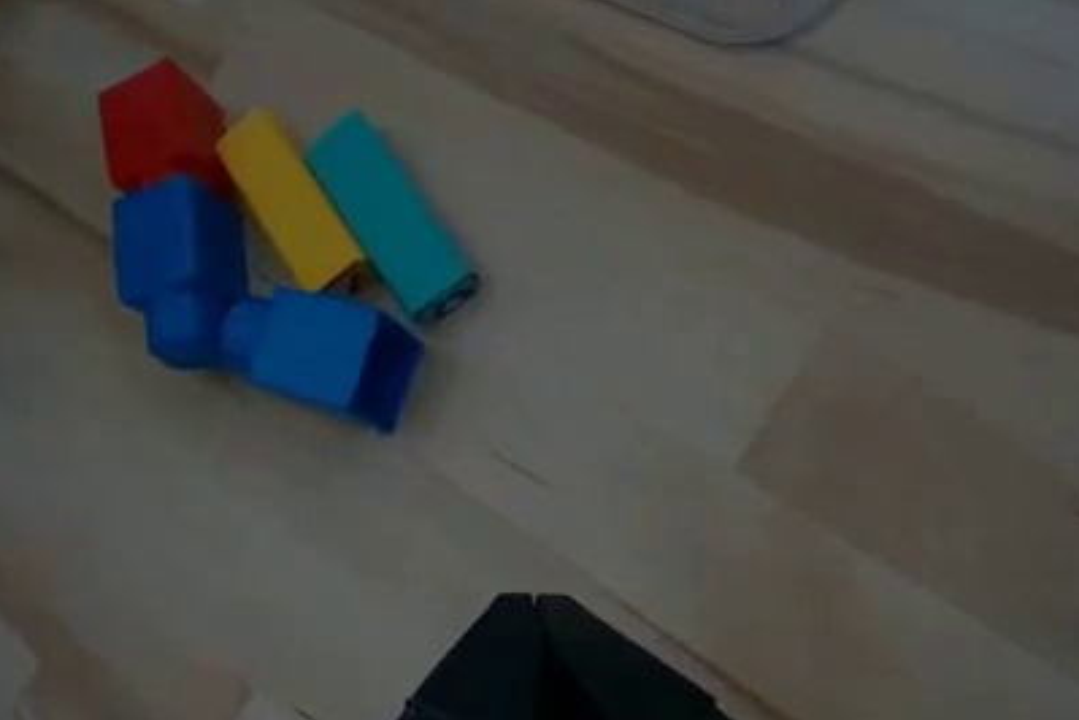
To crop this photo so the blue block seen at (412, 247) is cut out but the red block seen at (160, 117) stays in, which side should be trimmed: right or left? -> Right
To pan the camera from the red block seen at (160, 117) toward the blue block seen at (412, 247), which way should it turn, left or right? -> Right
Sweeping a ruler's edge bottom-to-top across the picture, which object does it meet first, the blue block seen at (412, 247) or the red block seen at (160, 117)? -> The blue block
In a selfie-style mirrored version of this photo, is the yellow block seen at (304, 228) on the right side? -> Yes
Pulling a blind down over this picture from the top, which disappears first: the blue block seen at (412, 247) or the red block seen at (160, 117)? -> The red block
